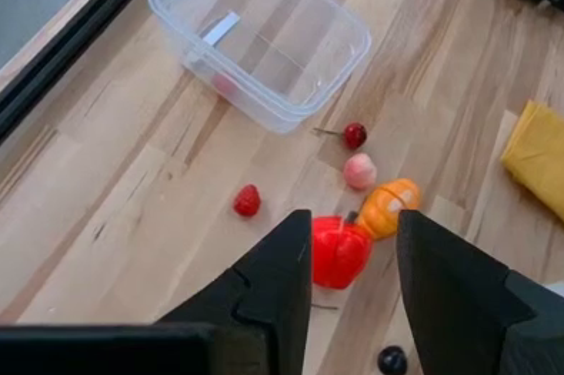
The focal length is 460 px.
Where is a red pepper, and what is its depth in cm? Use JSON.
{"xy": [340, 248], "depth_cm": 37.2}
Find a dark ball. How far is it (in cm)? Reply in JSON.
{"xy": [391, 358], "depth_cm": 37.7}
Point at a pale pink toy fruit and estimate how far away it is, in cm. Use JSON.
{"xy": [360, 171], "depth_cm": 42.9}
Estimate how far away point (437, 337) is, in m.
0.080
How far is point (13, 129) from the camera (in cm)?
38.1
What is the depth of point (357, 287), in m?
0.409
